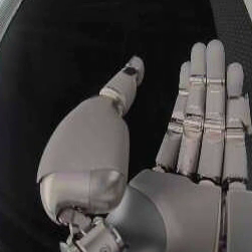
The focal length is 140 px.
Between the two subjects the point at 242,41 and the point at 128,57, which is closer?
the point at 242,41

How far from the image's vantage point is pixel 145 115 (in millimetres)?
676

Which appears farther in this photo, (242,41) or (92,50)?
(92,50)

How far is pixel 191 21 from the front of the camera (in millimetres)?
688

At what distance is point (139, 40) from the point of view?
0.735 meters

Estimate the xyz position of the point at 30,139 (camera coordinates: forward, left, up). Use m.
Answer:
(0.764, 0.598, -0.088)

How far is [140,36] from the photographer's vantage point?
0.738 metres

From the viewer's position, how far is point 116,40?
30.04 inches

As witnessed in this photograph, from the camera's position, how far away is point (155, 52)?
709mm

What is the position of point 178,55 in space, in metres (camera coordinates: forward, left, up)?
(0.683, -0.290, 0.313)

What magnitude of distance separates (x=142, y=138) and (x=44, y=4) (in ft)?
4.488

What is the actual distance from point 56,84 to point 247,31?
930 millimetres

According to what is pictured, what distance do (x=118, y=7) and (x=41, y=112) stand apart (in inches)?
30.07

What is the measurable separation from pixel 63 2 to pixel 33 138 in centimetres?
93.2

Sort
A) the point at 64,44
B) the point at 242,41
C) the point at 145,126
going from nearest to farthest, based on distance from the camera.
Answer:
the point at 242,41 → the point at 145,126 → the point at 64,44

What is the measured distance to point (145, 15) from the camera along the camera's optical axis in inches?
29.65

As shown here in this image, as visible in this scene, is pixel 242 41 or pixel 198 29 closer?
pixel 242 41

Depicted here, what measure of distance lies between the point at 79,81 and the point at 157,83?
0.451 meters

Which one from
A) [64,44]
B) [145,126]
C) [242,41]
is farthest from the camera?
[64,44]

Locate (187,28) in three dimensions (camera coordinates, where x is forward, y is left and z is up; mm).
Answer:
(689, -371, 476)

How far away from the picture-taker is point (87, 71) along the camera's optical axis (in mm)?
769

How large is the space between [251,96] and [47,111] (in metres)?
0.934

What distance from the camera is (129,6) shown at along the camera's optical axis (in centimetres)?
78.9
